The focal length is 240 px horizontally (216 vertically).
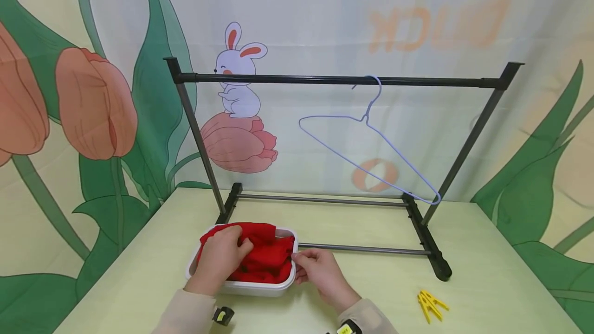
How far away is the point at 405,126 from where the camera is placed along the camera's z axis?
2.165 ft

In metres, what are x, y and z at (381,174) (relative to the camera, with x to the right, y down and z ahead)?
(0.258, 0.024, 0.734)

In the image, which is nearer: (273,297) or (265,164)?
(273,297)

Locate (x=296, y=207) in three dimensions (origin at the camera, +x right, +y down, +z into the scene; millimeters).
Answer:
(0, 139, 753)

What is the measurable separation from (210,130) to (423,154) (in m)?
0.628

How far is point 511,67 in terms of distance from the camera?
413 mm

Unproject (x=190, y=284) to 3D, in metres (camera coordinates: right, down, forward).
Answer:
(-0.182, 0.222, 0.410)

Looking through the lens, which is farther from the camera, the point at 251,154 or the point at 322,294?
the point at 251,154

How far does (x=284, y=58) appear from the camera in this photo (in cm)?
55.2

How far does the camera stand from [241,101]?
63.8 centimetres

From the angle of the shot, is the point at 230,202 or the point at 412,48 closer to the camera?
the point at 412,48

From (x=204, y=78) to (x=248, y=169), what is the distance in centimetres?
37.7

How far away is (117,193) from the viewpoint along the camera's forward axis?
0.584m

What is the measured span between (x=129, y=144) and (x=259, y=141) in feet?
1.116

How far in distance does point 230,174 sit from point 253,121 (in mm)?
245

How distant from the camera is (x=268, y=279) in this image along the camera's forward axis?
0.469 m

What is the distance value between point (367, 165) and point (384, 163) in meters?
0.056

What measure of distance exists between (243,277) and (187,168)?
0.591 meters

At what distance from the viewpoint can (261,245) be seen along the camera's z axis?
51.1cm

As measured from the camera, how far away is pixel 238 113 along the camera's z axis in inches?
25.87

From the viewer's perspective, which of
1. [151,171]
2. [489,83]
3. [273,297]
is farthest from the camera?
[151,171]

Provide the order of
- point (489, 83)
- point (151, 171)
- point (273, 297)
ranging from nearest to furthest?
point (489, 83)
point (273, 297)
point (151, 171)

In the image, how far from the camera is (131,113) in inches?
25.12
